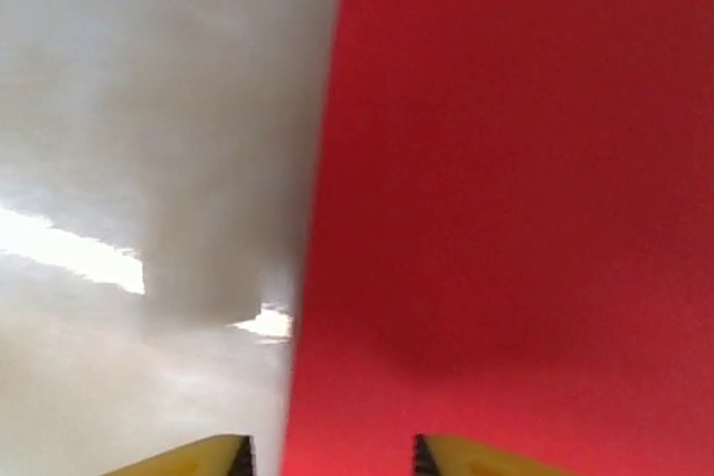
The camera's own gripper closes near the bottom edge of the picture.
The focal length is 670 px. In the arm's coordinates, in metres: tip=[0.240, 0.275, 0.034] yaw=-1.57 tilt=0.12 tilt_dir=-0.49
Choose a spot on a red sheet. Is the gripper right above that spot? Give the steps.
Red sheet: at (592, 232)
Going straight down, the gripper lands at: (325, 363)
Gap right in the picture ~ 0.046 m
Gap up in the picture ~ 0.024 m
Picture right, in the arm's axes = (cos(yaw), sin(yaw)) = (cos(-1.57), sin(-1.57)) = (0.001, -1.000)
Picture up, in the arm's axes = (-sin(yaw), cos(yaw)) = (1.000, 0.001)
Move = gap right * picture right + gap up * picture up = 0.046 * (0.001, -1.000) + 0.024 * (1.000, 0.001) = (0.024, -0.046) m
New position = tip + move = (0.240, 0.275) + (0.024, -0.046) = (0.264, 0.229) m
Length of the move = sqrt(0.024**2 + (-0.046)**2) = 0.052 m
Lined up (within 0.02 m)? 0.052 >= 0.02, so no
